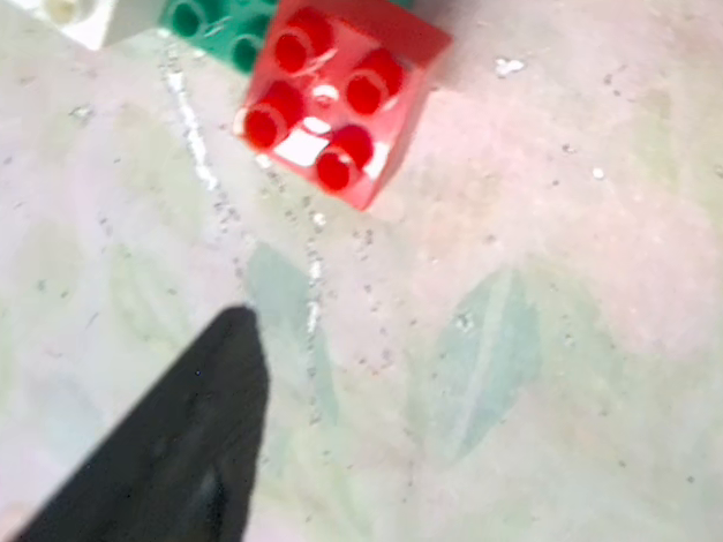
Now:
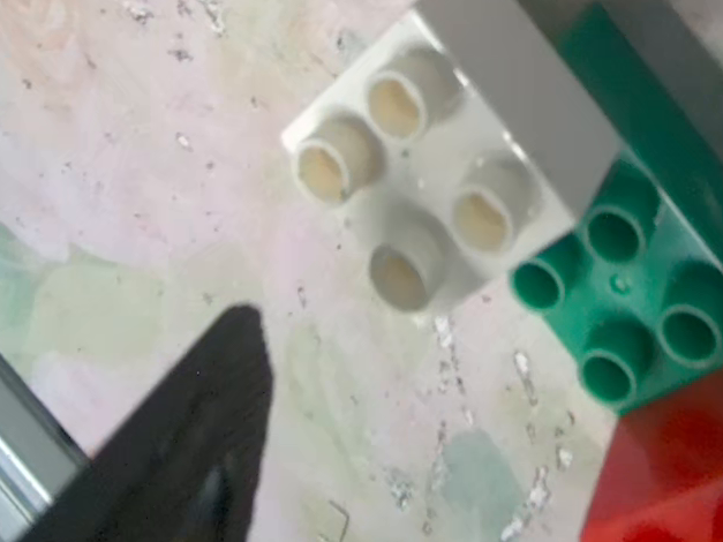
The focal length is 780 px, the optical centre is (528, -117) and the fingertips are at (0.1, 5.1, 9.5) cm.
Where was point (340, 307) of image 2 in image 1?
[135, 212]
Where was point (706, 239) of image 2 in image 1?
out of view
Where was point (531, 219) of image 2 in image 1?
out of view
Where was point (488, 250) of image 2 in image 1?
out of view
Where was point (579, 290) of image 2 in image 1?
[222, 18]
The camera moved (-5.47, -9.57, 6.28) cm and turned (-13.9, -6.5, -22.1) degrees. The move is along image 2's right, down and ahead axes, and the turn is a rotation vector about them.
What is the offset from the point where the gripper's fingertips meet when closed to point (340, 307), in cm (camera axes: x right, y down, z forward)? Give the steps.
In image 1: (135, 212)
Lens distortion: small
With the camera's turn undone = (135, 212) rotated by (13.9, 6.5, 22.1) degrees = (203, -136)
Parallax in y = -136 - 307 = -443 px
Pixels from centre = -136 - (-117) = -19 px
Depth = (focal length · move down - pixels from centre · move ahead) / parallax = (780 · (-9.57) - (-19) · 6.28) / (-443) = (-7464.6 - (-119.32)) / (-443) = -7345.28 / (-443) = 16.6 cm
Right of the camera ≈ -4.0 cm
Down from the camera ≈ 8.4 cm
From the fingertips = (right, down, depth) - fingertips = (-4.0, 8.4, 16.6) - (0.1, 5.1, 9.5) = (-4.1, 3.3, 7.1) cm
Between the fingers? no
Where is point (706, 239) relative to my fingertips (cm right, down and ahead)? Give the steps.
In image 1: out of view, so can't triangulate
Depth by eye ≈ 11.1 cm
Right of the camera ≈ 2.5 cm
Down from the camera ≈ 4.7 cm
From the fingertips = (right, down, depth) - fingertips = (2.5, 4.7, 11.1) - (0.1, 5.1, 9.5) = (2.4, -0.4, 1.6) cm
Between the fingers? no
